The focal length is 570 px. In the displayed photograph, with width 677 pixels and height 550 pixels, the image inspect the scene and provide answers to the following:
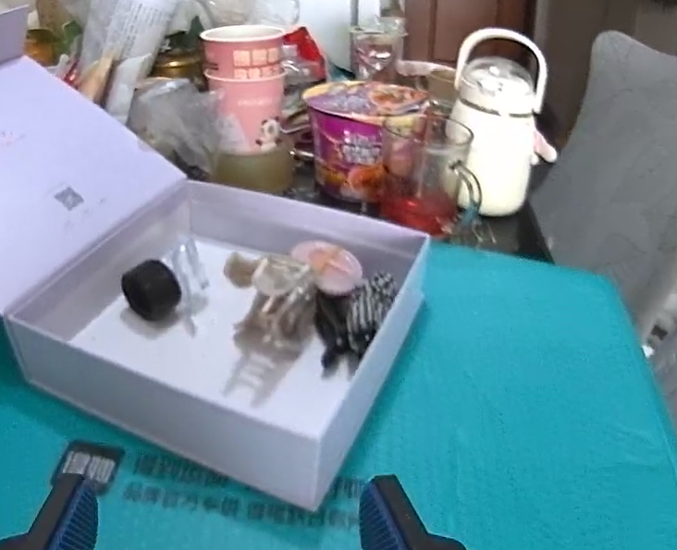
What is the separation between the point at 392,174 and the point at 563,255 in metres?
0.450

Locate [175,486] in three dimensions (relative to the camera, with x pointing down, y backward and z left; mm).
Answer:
(119, -295, 90)

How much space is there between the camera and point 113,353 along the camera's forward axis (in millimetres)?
379

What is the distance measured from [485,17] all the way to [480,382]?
3832 millimetres

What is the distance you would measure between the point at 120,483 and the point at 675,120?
804mm

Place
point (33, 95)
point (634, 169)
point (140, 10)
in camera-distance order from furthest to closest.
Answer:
point (634, 169) → point (140, 10) → point (33, 95)

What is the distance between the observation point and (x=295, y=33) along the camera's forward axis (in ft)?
2.982

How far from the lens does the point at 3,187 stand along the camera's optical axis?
14.64 inches

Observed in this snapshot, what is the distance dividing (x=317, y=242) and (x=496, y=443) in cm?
20.3

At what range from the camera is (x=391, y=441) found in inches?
13.29

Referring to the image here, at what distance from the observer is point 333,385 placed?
0.369m

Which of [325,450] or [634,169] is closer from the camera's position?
[325,450]

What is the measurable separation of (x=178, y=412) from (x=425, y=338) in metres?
0.199

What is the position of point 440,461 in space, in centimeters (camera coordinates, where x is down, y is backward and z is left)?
(10.9, -32.5, -6.4)

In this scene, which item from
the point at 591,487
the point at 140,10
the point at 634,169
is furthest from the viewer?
the point at 634,169

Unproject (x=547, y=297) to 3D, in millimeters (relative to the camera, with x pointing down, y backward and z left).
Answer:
(15, -463, -179)

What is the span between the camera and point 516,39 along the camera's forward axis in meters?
0.544

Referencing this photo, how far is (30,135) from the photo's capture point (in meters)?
0.417

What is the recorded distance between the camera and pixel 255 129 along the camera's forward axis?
0.584m

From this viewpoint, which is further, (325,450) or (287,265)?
(287,265)

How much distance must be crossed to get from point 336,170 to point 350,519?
397 millimetres

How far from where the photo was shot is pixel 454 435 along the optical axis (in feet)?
1.128
